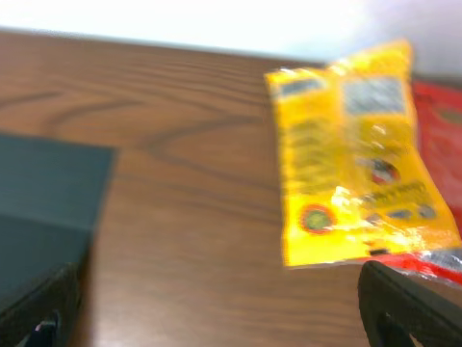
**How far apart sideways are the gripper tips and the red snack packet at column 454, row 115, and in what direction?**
Right 7.7 in.

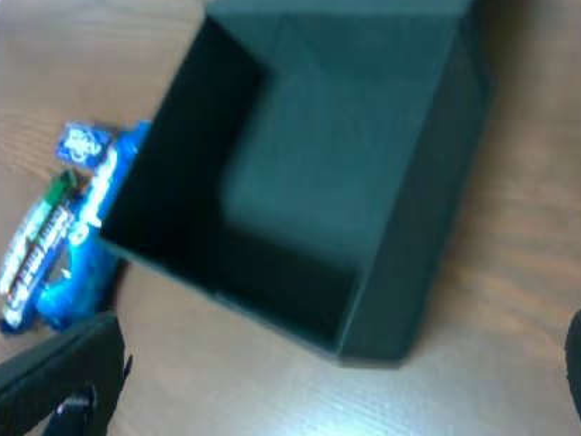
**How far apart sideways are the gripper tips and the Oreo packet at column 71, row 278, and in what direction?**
Left 8.3 in.

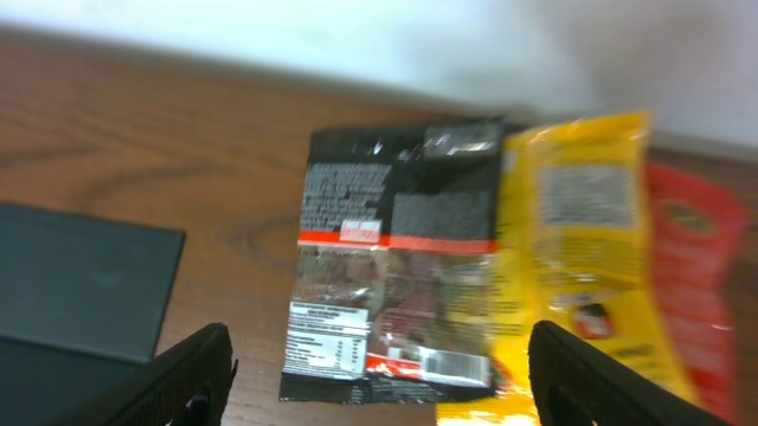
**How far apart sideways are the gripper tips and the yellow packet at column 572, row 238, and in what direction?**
Right 3.7 in.

